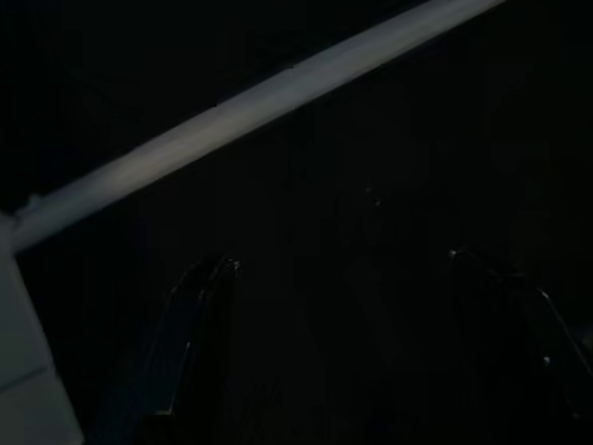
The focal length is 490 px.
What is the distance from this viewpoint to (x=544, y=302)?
3.26 inches

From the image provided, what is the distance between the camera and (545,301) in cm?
8.3

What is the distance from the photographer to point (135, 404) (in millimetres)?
68

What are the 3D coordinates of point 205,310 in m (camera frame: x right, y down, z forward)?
(-0.015, 0.015, 0.085)

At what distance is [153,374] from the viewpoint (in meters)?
0.072

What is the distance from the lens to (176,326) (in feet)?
0.263

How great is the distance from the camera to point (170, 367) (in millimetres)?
73

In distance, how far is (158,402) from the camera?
0.068m

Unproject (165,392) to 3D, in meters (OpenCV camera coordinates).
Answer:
(-0.018, 0.024, 0.069)

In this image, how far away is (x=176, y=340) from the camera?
0.254ft

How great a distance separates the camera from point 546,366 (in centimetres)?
7.4
